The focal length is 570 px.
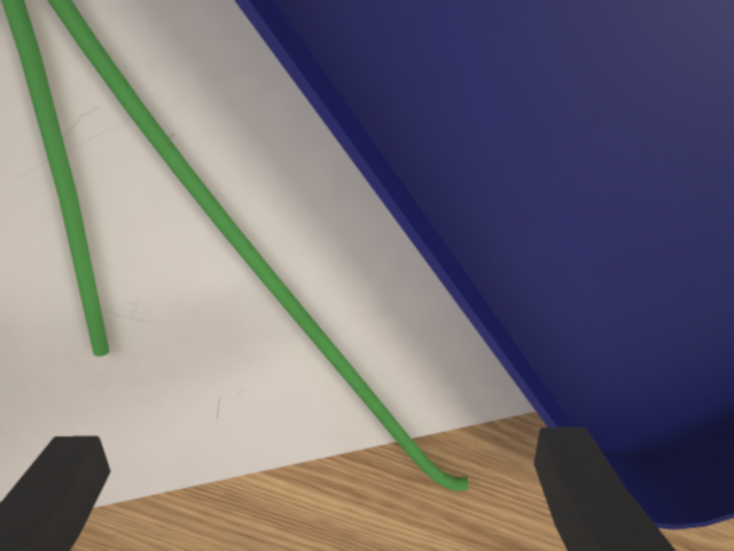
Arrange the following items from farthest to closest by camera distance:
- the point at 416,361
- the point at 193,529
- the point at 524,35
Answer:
1. the point at 193,529
2. the point at 416,361
3. the point at 524,35

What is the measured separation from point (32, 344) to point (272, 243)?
0.094 metres

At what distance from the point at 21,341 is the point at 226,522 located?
11.1cm

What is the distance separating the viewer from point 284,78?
158 millimetres

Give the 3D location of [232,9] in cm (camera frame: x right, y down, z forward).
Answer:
(-3.5, -7.0, 15.0)

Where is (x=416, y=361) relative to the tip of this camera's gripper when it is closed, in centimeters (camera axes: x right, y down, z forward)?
(2.7, -0.6, 8.6)

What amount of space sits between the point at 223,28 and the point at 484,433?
6.58 inches

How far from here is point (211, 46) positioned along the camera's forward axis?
6.07 inches

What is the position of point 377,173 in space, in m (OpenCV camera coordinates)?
(0.003, -0.025, 0.139)

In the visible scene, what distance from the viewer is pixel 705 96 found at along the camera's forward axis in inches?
6.27

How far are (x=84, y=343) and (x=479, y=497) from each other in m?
0.166

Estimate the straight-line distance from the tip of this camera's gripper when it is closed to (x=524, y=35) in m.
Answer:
0.117

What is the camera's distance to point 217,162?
169 mm

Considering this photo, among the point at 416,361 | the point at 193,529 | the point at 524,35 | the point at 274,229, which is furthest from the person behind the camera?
the point at 193,529

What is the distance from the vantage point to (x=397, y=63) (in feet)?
0.505

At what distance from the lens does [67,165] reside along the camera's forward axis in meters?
0.166

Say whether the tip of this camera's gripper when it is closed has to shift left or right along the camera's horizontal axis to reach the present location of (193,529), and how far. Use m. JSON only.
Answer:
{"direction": "left", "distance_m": 0.065}

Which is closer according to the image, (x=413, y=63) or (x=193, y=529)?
(x=413, y=63)

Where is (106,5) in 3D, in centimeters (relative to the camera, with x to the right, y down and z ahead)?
(-6.8, -7.1, 14.9)

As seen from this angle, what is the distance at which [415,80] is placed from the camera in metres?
0.156

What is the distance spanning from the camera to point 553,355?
200 millimetres

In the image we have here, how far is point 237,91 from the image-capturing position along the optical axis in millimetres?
160

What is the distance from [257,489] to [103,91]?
0.526 feet

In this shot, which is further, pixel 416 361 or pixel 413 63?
pixel 416 361

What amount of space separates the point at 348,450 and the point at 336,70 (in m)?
0.142
